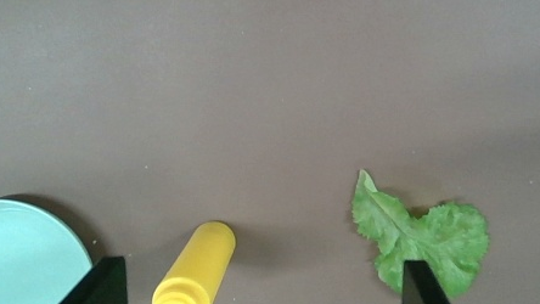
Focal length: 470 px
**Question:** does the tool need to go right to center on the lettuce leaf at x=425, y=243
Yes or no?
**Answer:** yes

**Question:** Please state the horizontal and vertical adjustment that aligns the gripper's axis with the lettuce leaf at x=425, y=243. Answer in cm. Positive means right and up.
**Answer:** (14.9, -13.4)

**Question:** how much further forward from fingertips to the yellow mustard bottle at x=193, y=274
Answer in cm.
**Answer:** 22.2

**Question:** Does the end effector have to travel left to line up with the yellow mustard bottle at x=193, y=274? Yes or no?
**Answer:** yes

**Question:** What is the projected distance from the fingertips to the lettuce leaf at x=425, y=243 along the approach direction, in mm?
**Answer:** 326

